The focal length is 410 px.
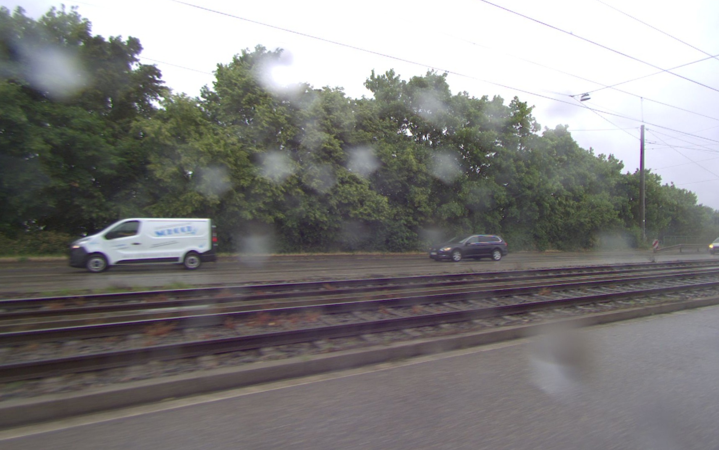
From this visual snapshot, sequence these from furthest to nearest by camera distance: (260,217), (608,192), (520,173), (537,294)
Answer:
(608,192) > (520,173) > (260,217) > (537,294)

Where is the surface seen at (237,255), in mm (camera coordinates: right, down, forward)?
(-5940, 1451, 20306)

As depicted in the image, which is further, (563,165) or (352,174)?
(563,165)

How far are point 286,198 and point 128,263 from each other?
37.6ft

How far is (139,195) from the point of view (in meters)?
22.2

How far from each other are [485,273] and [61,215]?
21525 mm

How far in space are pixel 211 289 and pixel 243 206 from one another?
1486 centimetres

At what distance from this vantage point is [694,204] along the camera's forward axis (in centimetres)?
4710

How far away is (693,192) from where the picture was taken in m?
49.5

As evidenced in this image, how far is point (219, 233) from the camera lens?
16.6 meters

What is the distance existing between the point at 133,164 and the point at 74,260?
6854 mm

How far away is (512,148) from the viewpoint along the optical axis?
31.3 metres

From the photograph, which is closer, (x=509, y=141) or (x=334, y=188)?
(x=334, y=188)

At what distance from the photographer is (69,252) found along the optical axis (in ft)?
62.3

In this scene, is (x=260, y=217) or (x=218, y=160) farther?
(x=260, y=217)

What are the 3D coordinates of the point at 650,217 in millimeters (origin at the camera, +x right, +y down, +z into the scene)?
(33854, -891, 47035)

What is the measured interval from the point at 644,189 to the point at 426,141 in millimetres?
32233

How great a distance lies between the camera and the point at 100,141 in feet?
66.6

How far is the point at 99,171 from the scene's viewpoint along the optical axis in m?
24.9

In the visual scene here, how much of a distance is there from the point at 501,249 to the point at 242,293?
60.5ft

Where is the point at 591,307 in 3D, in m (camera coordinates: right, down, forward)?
(3.85, 1.31, 6.75)

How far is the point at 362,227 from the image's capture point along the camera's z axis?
2728 cm

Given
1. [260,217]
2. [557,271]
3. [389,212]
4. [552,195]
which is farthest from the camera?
[552,195]
